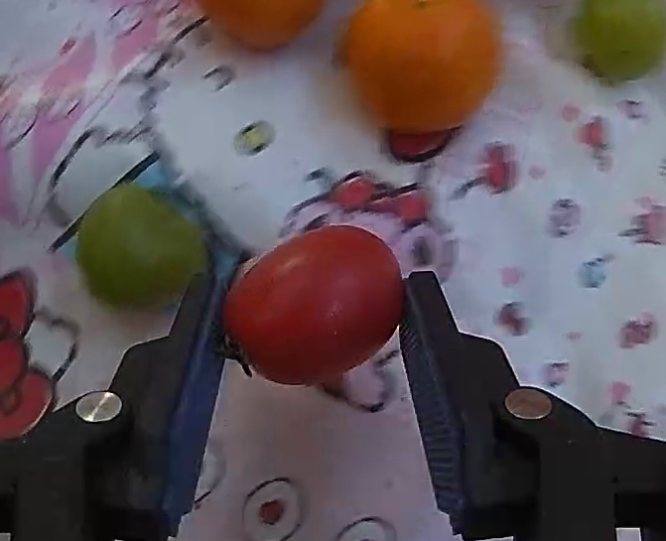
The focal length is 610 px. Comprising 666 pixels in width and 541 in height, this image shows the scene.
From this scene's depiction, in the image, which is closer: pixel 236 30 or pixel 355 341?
pixel 355 341

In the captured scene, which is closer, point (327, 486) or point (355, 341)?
point (355, 341)

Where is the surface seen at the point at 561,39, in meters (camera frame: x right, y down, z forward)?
(0.072, -0.069, 0.171)

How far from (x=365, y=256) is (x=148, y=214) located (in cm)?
5.7

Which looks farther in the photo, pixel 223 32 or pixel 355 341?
pixel 223 32

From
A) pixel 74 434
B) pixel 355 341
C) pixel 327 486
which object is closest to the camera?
pixel 74 434

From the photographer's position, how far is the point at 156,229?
0.139 meters

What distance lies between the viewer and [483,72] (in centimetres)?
15.0

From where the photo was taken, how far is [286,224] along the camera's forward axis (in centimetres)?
16.2

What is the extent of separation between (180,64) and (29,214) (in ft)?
0.210

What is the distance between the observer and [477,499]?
69 millimetres

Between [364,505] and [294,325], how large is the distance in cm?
6.2

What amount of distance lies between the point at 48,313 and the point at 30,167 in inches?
1.64

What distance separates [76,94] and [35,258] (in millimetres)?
50

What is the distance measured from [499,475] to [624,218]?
115 mm

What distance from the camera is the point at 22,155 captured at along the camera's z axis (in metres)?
0.157

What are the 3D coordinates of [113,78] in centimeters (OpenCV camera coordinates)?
(-6.6, -5.5, 16.8)

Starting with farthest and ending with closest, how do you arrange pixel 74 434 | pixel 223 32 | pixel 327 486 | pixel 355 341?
pixel 223 32 → pixel 327 486 → pixel 355 341 → pixel 74 434

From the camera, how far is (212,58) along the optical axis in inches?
6.85

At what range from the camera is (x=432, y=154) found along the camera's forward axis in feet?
0.548

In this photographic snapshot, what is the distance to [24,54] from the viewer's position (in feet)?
0.586

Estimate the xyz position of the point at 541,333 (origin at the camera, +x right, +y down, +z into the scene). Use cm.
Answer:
(5.5, 1.8, 15.8)

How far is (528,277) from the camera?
16.2cm
